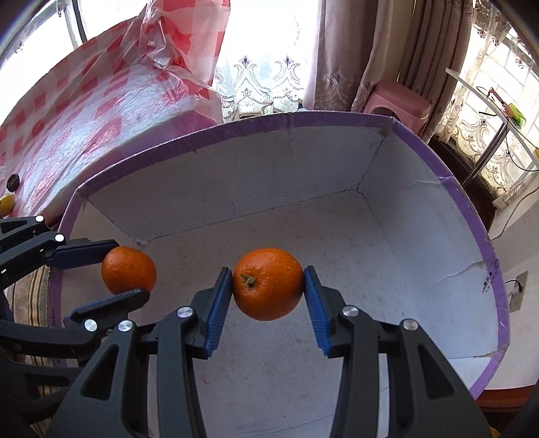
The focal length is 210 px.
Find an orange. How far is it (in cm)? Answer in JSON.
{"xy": [268, 276], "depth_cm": 10.4}
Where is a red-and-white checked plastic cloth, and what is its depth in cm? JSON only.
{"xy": [133, 89], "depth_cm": 22.5}
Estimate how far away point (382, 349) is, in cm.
6.2
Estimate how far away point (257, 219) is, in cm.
23.4
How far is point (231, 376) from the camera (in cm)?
15.2
